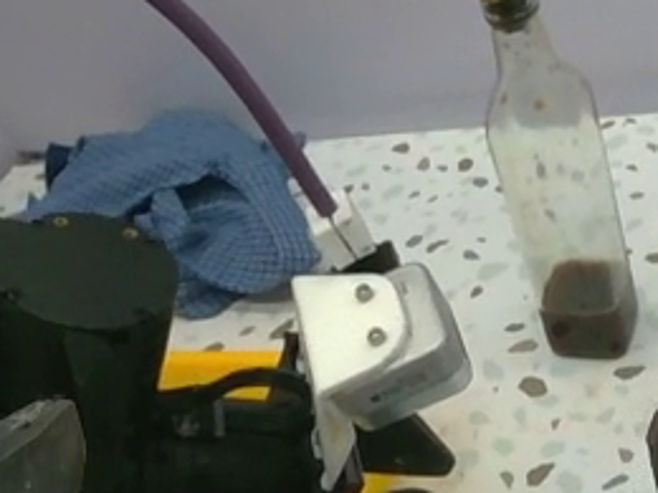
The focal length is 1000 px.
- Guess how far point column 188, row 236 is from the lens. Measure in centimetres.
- 82.7 centimetres
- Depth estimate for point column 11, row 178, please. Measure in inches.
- 45.9 inches
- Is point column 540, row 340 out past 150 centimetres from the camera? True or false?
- false
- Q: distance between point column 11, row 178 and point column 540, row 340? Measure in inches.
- 28.4 inches
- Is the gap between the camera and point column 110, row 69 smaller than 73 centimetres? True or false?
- false
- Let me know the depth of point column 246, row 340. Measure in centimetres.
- 78.7 centimetres
